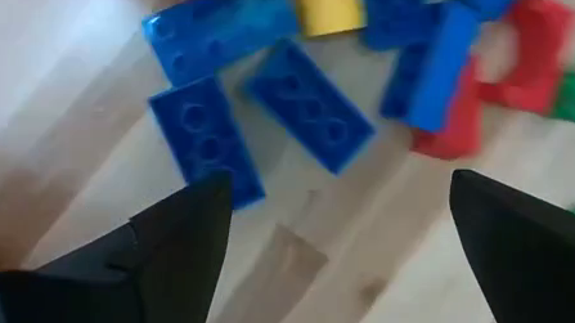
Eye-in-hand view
Question: Figure out the distance from the fingertips to the blue brick at (234, 19). (in mm) Just the number.
Answer: 101

Question: Compute the distance from the fingertips to the red block at (543, 19). (in mm) Just the number.
Answer: 181

Question: Move the end effector until it points at the blue block at (291, 88) — how far in each direction, sideways and vertical? (in mm)
Answer: left: 14; up: 1

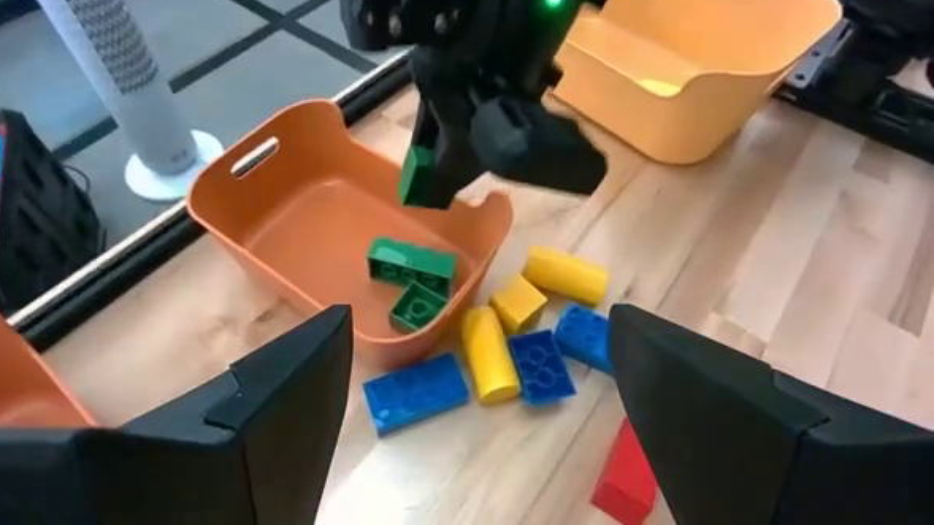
Question: Figure out the distance from the fingertips to the red block at (625, 487). (in mm) Just the number.
Answer: 250

Question: Compute the distance from the fingertips to the small orange bin at (297, 214). (in mm) Just the number.
Answer: 357

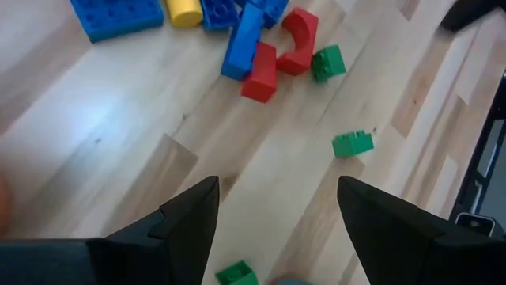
Question: Figure out the distance from the fingertips to the studded blue block at (227, 20). (in mm) Just the number.
Answer: 193

Question: Compute the distance from the fingertips to the green brick at (327, 63). (in mm) Just the number.
Answer: 211

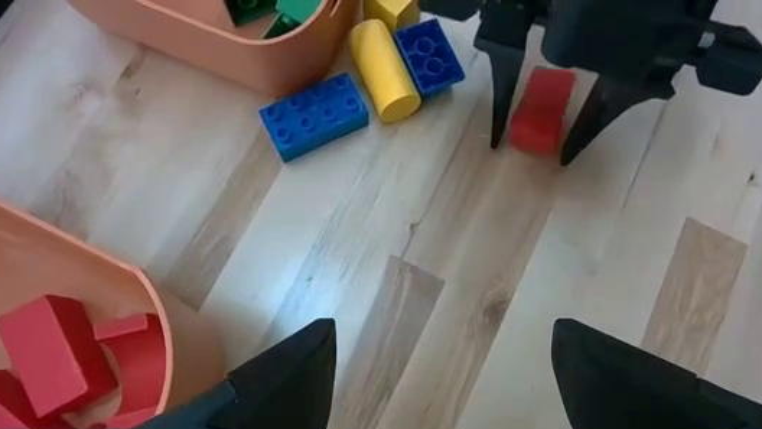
Question: Figure out the distance from the fingertips to the blue block at (318, 114). (in mm) Just the number.
Answer: 231

Question: Compute the distance from the fingertips to the yellow block at (375, 55). (in mm) Just the number.
Answer: 248

